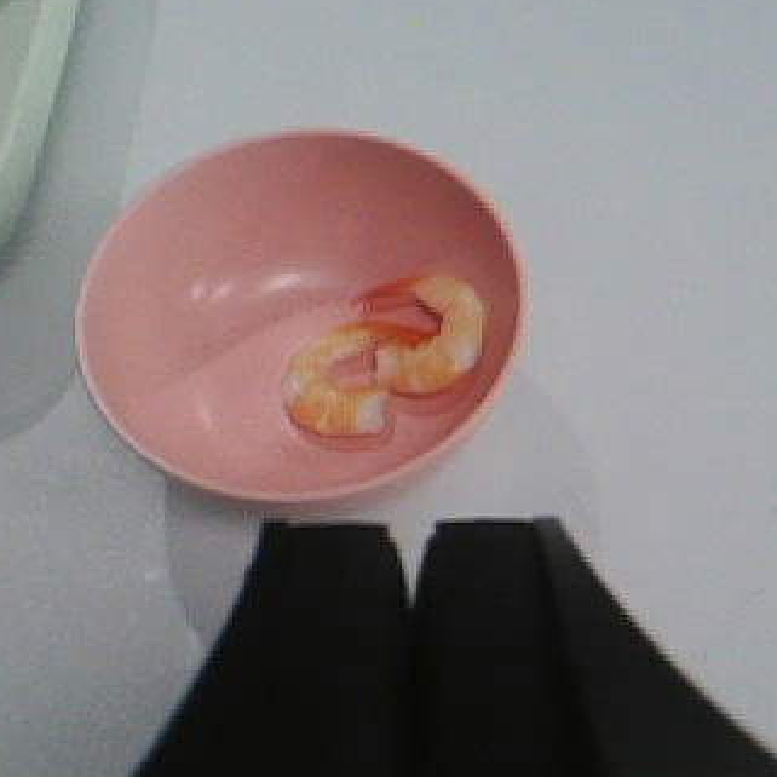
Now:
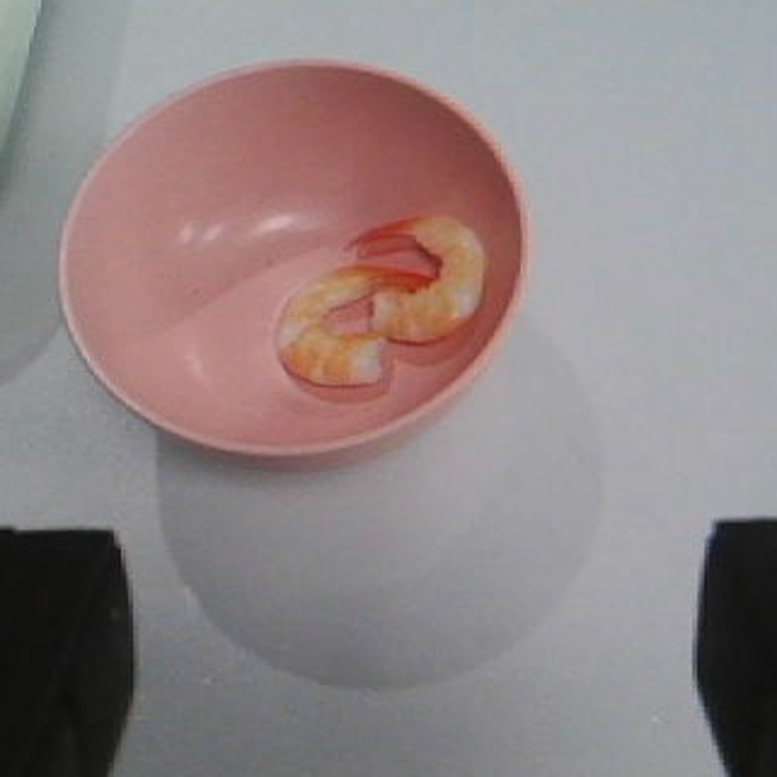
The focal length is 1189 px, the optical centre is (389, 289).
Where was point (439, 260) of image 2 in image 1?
[440, 316]
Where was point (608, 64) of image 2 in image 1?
[605, 129]
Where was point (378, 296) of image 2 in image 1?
[381, 351]
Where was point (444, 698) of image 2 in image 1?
hidden
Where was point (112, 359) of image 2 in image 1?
[123, 409]
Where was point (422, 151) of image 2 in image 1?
[423, 211]
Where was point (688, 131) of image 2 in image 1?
[682, 193]
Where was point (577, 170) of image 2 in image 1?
[574, 230]
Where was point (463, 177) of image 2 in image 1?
[462, 236]
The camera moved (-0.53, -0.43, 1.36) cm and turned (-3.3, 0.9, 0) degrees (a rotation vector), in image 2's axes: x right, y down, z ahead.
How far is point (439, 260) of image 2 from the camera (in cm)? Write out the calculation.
Match in image 1: (440, 316)
Lens distortion: small
Corrected for the turn = (440, 316) rotated by (3.3, -0.9, 0) degrees = (421, 247)
Shift in x = 421 - 439 = -18 px
Pixels from centre = 421 - 389 = 32 px
Depth = (focal length * move right - pixels from centre * move ahead) / shift = (1189 * (-0.53) - 32 * 1.36) / (-18) = (-630.17 - 43.52) / (-18) = -673.69 / (-18) = 37.4 cm
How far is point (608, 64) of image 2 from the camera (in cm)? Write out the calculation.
Match in image 1: (605, 129)
Lens distortion: small
Corrected for the turn = (605, 129) rotated by (3.3, -0.9, 0) degrees = (588, 59)
Shift in x = 588 - 608 = -20 px
Pixels from centre = 588 - 389 = 199 px
Depth = (focal length * move right - pixels from centre * move ahead) / shift = (1189 * (-0.53) - 199 * 1.36) / (-20) = (-630.17 - 270.64) / (-20) = -900.81 / (-20) = 45.0 cm
